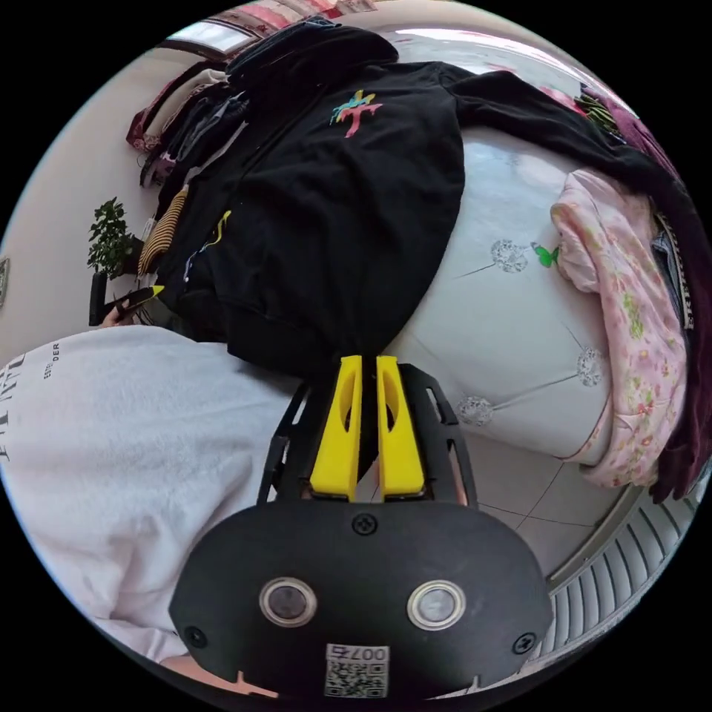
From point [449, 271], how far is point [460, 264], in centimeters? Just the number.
1.2
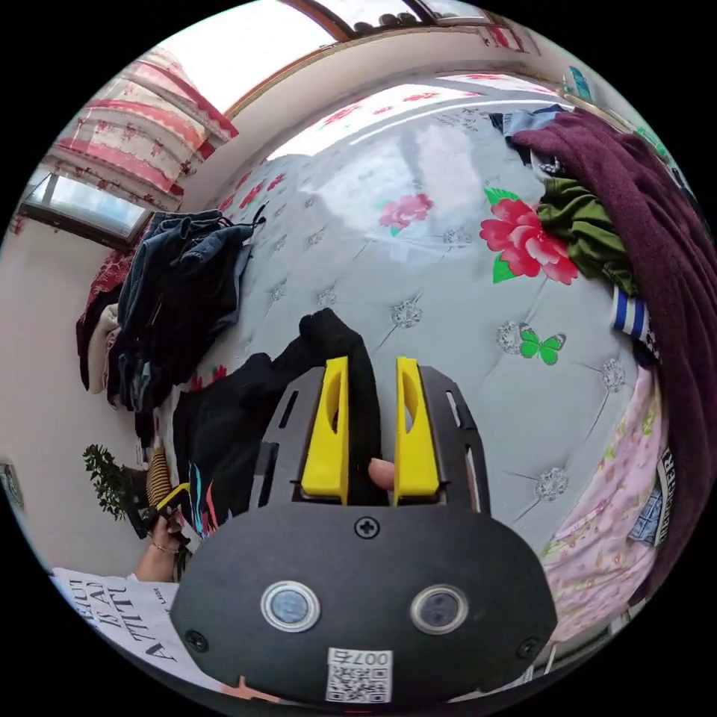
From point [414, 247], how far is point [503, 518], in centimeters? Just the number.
30.8
